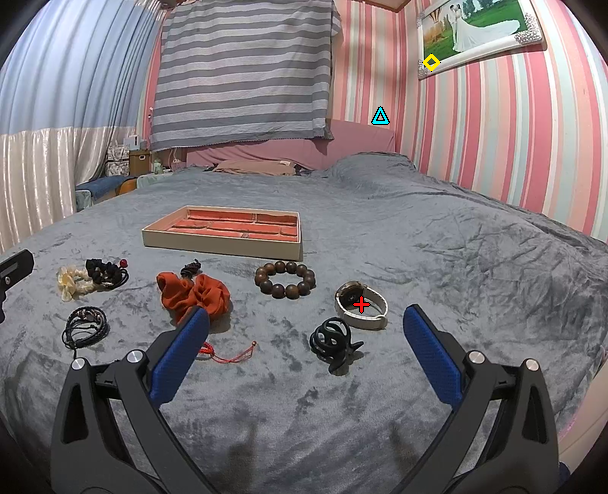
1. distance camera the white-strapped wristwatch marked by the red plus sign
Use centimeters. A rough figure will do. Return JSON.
{"answer_cm": 33}
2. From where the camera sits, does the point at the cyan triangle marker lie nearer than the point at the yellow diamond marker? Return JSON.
{"answer": false}
